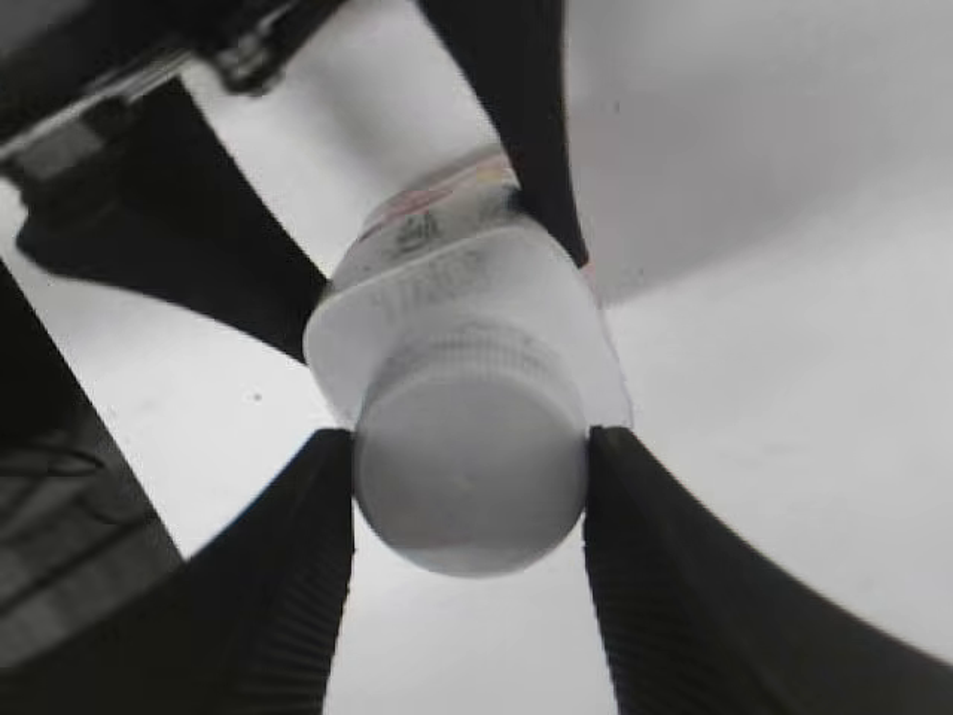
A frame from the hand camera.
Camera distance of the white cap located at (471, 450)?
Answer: Approximately 108 millimeters.
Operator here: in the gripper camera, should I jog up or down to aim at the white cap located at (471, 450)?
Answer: Up.
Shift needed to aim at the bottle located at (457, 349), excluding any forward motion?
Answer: Shift it 2 millimeters to the left and 24 millimeters up.
